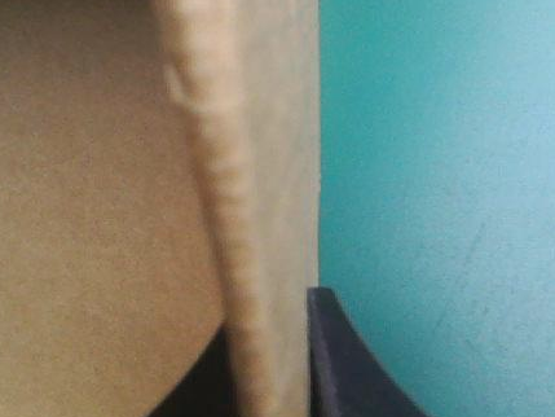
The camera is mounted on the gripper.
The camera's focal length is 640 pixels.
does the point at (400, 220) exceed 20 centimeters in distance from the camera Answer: yes
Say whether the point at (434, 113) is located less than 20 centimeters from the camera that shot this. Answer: no
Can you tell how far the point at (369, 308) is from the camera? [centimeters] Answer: 36 centimeters
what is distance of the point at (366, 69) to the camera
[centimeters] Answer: 41 centimeters
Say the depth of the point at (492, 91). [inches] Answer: 15 inches
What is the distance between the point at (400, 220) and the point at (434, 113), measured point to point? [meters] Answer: 0.07 meters
